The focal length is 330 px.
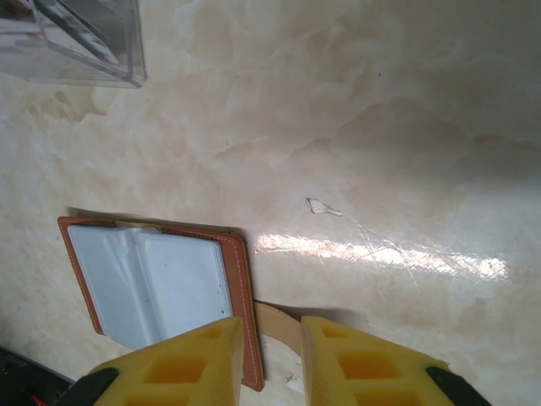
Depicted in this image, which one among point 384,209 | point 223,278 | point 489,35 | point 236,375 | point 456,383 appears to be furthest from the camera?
point 223,278

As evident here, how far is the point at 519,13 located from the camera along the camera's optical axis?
0.097 m

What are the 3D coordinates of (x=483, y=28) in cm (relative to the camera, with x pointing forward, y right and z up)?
(10.2, 6.6, 5.5)

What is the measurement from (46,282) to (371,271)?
0.991 ft

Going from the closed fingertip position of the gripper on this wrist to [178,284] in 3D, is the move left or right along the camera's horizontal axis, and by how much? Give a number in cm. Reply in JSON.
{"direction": "left", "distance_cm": 5.6}

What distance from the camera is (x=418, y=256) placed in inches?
5.35

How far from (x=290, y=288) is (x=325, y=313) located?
21 mm

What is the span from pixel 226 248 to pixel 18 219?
22.9 cm

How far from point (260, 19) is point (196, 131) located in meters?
0.060

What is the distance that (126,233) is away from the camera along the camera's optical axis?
203 mm

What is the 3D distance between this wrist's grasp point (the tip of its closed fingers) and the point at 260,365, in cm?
12.1

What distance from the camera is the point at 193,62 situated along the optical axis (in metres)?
0.154

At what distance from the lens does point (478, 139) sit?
0.369ft

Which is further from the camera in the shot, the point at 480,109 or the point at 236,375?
the point at 480,109

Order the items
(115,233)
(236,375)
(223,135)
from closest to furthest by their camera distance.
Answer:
(236,375) < (223,135) < (115,233)

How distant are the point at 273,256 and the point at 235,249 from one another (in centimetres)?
2.0

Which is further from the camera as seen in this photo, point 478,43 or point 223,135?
point 223,135

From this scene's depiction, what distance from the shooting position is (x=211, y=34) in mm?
145

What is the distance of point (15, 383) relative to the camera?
15.68 inches

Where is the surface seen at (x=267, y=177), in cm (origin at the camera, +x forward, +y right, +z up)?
(15.6, -0.1, 1.4)

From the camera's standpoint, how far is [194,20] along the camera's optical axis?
0.480 feet

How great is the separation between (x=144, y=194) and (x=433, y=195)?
157 mm

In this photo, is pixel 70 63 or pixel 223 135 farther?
pixel 70 63

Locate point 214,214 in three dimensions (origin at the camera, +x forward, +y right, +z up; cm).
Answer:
(18.0, -3.0, -0.4)

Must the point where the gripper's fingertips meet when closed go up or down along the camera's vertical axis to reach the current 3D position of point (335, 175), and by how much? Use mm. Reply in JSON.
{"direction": "up", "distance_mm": 48}

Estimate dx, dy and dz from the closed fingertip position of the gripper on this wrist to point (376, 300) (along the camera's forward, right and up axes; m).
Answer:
(0.059, 0.048, -0.008)

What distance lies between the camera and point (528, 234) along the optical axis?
0.377 feet
